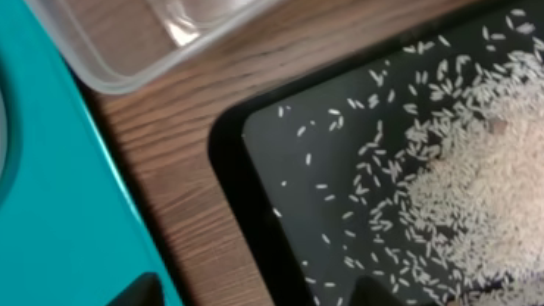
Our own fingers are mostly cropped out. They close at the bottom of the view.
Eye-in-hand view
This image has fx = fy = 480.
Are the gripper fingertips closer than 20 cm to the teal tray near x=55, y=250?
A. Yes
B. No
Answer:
B
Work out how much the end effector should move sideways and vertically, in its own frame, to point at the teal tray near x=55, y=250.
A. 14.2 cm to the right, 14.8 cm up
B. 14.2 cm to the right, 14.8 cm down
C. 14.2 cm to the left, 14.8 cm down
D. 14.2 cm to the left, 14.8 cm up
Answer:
C
